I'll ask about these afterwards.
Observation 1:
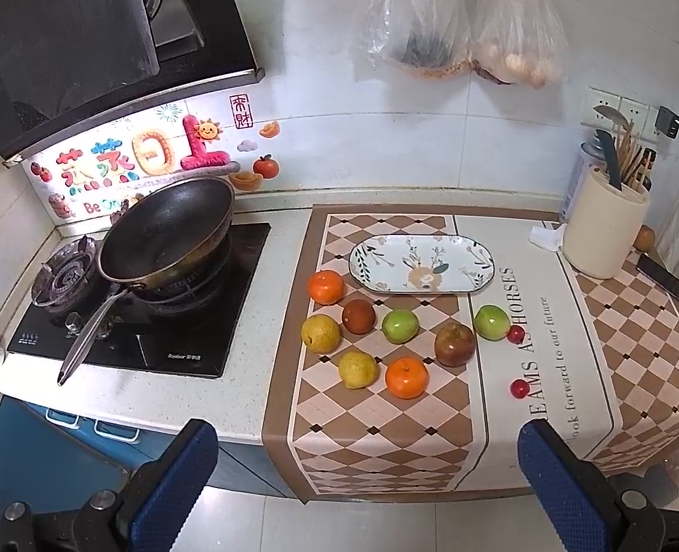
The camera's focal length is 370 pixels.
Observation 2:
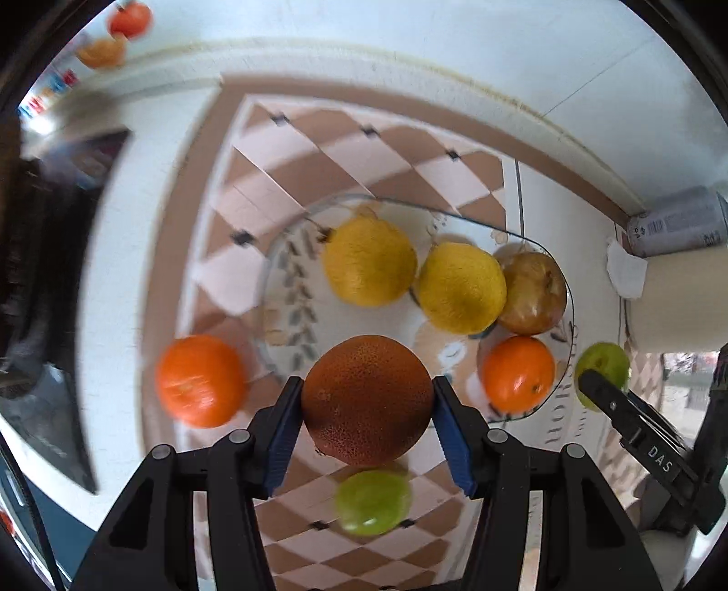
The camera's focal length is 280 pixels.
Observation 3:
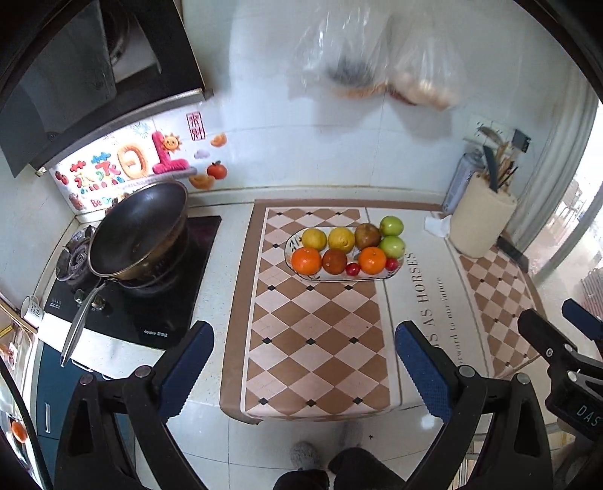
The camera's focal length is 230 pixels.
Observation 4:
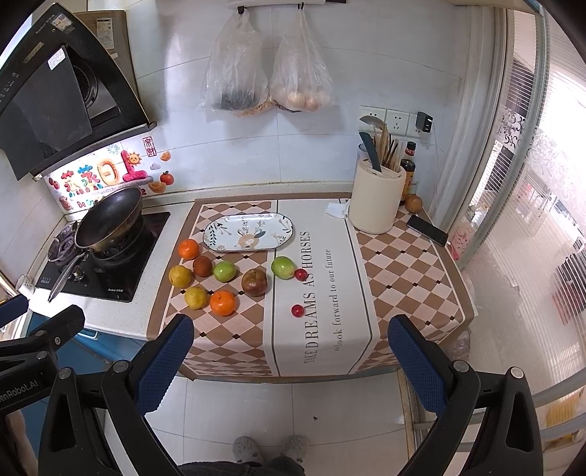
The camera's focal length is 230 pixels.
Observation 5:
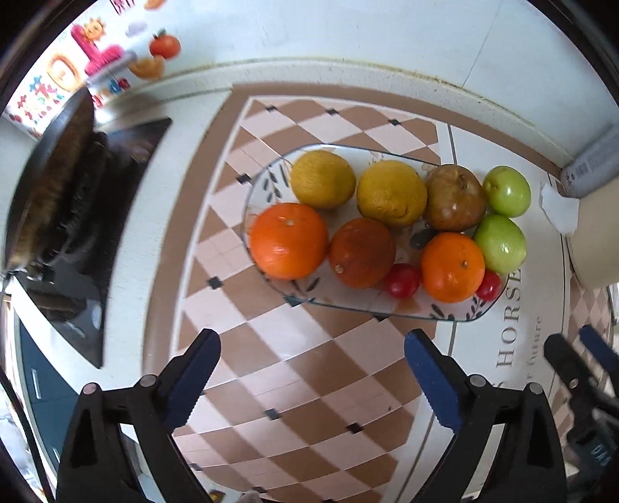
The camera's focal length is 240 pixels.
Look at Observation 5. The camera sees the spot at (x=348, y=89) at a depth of 27 cm.
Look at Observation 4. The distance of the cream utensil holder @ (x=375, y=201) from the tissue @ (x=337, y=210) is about 18 cm.
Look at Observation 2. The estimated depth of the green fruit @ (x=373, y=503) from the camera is 16 cm.
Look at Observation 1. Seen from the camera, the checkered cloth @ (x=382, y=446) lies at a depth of 47 cm.
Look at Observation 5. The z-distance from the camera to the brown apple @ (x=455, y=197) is 17 cm.
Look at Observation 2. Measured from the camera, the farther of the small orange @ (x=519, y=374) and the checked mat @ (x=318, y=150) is the checked mat.
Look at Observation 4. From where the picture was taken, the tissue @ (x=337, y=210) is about 79 cm away.
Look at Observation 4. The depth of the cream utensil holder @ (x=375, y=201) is 63 cm.
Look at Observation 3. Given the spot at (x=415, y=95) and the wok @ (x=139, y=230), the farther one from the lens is the wok @ (x=139, y=230).
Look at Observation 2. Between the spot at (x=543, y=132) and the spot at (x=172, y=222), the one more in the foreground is the spot at (x=172, y=222).
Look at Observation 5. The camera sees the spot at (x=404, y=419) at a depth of 19 cm.
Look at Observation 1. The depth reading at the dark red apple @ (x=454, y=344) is 52 cm.
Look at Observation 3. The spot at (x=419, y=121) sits 47 cm from the camera.
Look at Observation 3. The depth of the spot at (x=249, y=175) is 62 cm.
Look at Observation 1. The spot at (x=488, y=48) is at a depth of 51 cm.
